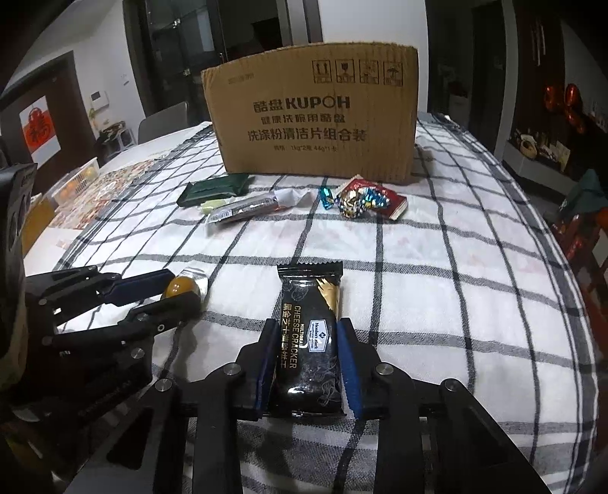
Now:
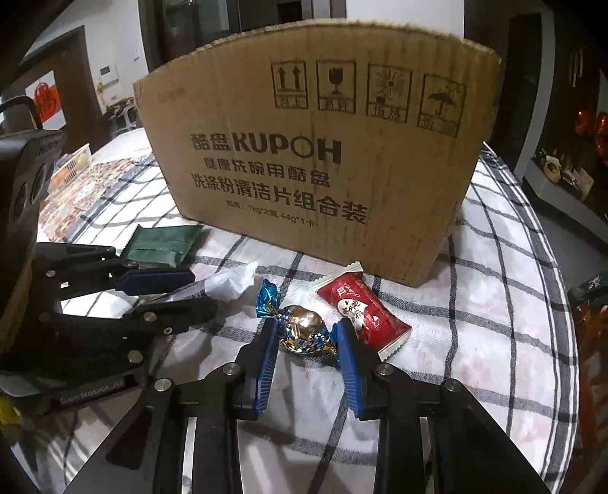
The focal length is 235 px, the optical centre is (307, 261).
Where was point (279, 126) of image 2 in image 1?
[316, 92]
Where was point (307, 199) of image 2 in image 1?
[332, 133]
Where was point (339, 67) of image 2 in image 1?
[346, 62]
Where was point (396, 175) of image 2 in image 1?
[378, 109]
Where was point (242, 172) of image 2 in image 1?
[290, 122]
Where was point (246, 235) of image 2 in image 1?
[285, 173]
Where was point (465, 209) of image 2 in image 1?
[433, 153]
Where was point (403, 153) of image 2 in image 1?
[379, 97]
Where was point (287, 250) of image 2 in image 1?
[317, 177]
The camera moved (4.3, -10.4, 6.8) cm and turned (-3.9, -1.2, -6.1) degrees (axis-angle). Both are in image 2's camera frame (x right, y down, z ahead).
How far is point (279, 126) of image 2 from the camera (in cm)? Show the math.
Match in image 1: (316, 92)
Lens distortion: too large to triangulate
Estimated depth ≈ 10.1 cm
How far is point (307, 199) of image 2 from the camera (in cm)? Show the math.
Match in image 1: (332, 133)
Lens distortion: too large to triangulate
Estimated depth ≈ 13.2 cm
